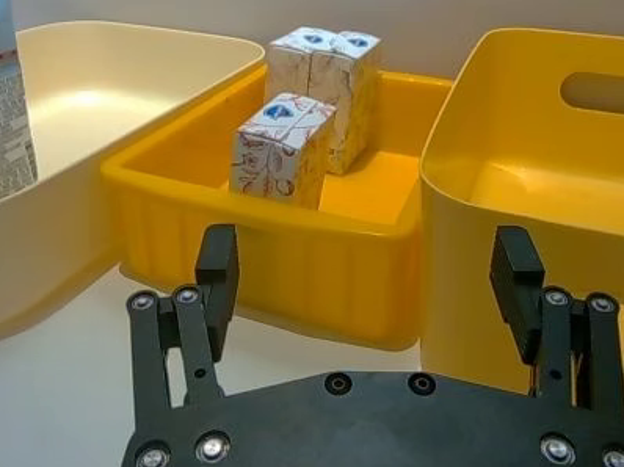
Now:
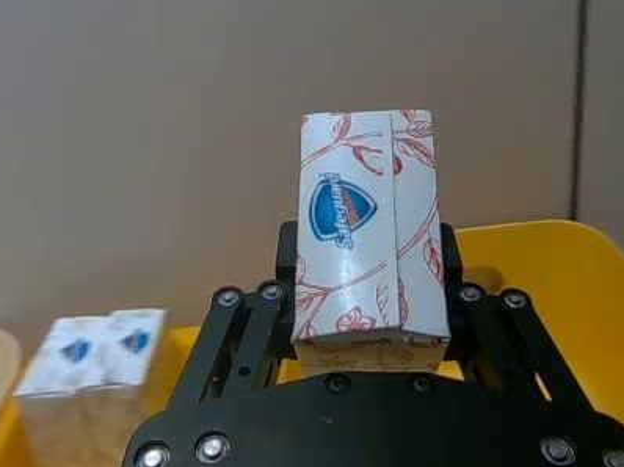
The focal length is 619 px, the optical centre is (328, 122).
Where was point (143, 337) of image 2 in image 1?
[363, 42]
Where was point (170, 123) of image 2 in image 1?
out of view
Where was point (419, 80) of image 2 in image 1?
out of view
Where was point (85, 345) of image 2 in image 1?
[319, 38]
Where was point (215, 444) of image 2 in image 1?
on the gripper
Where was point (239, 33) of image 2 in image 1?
out of view
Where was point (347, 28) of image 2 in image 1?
out of view
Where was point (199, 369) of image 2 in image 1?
on the gripper
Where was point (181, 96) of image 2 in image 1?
out of view
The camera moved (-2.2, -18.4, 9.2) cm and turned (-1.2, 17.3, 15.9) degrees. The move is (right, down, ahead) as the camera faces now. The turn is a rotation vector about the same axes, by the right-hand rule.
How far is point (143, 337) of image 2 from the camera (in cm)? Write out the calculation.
Same point in image 1: (363, 42)
Lens distortion: small
Corrected for the turn = (363, 42) rotated by (1.2, -17.3, -15.9) degrees = (149, 46)
Parallax in y = 46 - 337 = -291 px
Pixels from centre = 46 - 122 = -76 px
Depth = (focal length × move down - pixels from centre × move ahead) / parallax = (619 × (-18.4) - (-76) × 9.2) / (-291) = (-11389.6 - (-699.2)) / (-291) = -10690.4 / (-291) = 36.7 cm
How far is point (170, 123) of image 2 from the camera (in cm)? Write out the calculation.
Same point in image 1: out of view, so can't triangulate
Depth ≈ 36.8 cm
